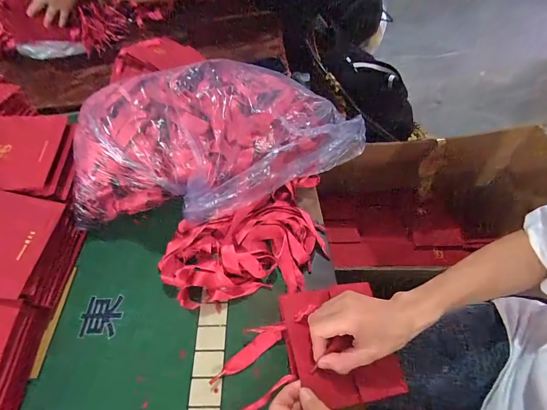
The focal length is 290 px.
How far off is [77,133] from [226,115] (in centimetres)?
23.7

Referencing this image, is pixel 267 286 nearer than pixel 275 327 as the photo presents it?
No

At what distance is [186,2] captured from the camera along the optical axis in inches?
31.15

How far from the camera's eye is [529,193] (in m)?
0.757

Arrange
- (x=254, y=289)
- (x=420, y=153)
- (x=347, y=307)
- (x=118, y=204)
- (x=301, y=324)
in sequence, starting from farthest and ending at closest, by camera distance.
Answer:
1. (x=420, y=153)
2. (x=118, y=204)
3. (x=254, y=289)
4. (x=301, y=324)
5. (x=347, y=307)

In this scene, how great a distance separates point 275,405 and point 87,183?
39.4 cm

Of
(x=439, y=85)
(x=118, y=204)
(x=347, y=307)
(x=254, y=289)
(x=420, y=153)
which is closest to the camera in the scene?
(x=347, y=307)

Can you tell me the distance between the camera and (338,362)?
33.1cm

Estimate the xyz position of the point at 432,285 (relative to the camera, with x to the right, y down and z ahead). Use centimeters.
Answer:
(20.1, 10.2, 36.7)

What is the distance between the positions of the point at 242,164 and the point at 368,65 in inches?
21.80

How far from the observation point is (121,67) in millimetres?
642

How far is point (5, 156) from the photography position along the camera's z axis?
0.446 meters

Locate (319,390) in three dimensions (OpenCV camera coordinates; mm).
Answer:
(54, 217, 340)

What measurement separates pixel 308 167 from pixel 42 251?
0.397 metres

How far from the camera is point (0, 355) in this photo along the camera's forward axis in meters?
0.342

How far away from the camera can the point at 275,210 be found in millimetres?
451

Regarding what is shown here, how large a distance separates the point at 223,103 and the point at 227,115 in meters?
0.016

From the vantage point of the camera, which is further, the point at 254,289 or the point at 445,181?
the point at 445,181

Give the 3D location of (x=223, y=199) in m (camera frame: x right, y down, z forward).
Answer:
(-0.068, -0.007, 0.393)

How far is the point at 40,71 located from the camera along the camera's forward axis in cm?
78.3

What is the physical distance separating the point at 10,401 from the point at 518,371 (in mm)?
632

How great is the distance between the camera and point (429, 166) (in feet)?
2.406

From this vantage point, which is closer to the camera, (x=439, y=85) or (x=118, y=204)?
(x=118, y=204)
